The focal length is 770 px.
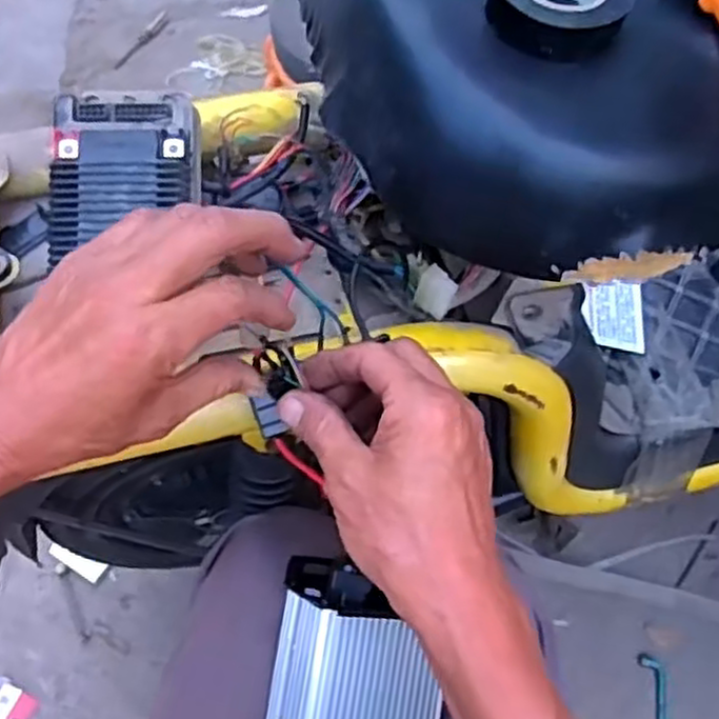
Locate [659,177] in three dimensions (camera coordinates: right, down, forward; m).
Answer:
(0.129, -0.078, 0.344)

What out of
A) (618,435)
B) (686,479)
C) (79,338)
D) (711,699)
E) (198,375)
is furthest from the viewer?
(711,699)

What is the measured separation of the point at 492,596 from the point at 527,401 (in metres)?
0.201

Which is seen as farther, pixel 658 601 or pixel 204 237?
pixel 658 601

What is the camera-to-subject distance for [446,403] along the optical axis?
342 millimetres

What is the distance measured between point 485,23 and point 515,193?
78mm

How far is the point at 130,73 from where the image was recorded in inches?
57.04

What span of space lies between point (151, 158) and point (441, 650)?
0.332 meters

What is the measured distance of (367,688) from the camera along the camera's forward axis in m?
0.429

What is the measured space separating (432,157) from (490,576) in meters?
0.186

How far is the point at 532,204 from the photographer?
0.346 m

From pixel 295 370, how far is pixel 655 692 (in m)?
0.686

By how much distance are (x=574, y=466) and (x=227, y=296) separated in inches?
15.63

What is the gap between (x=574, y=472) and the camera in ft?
2.098

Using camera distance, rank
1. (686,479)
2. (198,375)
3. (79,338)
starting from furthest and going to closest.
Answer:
(686,479) > (198,375) > (79,338)

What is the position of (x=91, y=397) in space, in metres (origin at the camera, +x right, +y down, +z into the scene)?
(-0.112, 0.016, 0.315)

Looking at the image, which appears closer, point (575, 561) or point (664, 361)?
point (664, 361)

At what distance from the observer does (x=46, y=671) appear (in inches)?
34.92

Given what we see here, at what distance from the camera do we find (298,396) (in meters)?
0.384

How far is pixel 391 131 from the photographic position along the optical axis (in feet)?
1.187

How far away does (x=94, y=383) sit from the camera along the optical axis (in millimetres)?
310

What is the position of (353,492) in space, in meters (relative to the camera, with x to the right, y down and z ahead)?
(-0.003, 0.059, 0.343)

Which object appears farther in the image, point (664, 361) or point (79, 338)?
point (664, 361)
